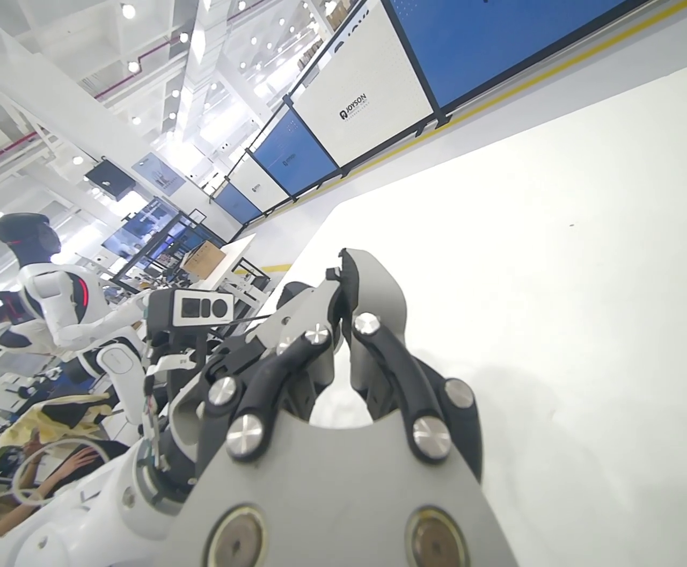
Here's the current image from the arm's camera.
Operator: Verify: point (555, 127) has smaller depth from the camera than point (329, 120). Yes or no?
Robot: yes
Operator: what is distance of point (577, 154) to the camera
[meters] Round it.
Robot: 0.3
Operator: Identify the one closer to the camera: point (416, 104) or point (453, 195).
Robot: point (453, 195)
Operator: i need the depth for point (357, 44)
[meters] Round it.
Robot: 1.9
